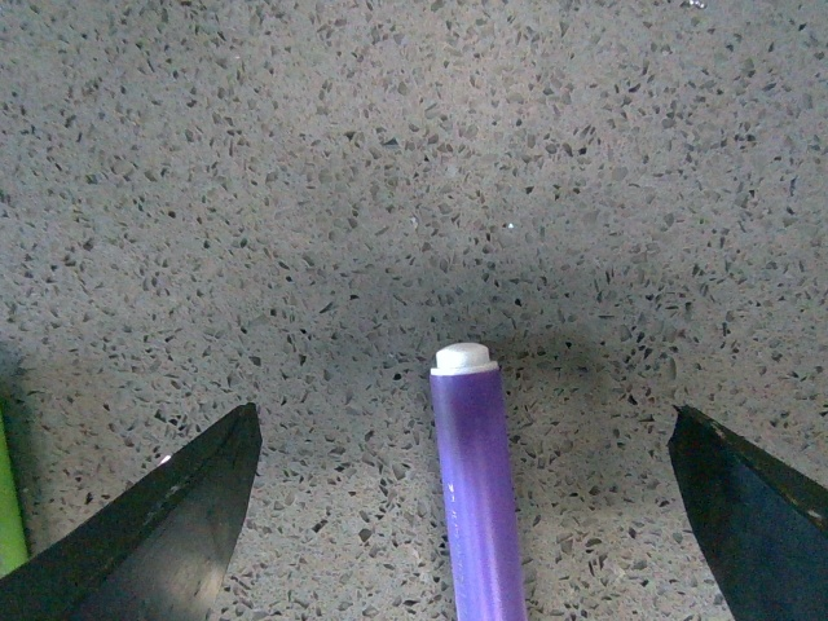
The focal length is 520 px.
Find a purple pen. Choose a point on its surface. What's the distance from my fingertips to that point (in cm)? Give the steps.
Where the fingertips would meet: pixel (459, 426), depth ≈ 10.2 cm
Purple pen: pixel (467, 391), depth ≈ 11.1 cm
Forward = object depth - fingertip depth = 11.1 - 10.2 = 0.9 cm
Right of the fingertips ≈ 0.3 cm
Down from the fingertips ≈ -0.6 cm
Total distance = sqrt(forward^2 + right^2 + down^2) = sqrt(0.9^2 + 0.3^2 + (-0.6)^2) = 1.1 cm
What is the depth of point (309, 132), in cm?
12.8
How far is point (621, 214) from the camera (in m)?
0.123
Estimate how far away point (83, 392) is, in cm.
12.7
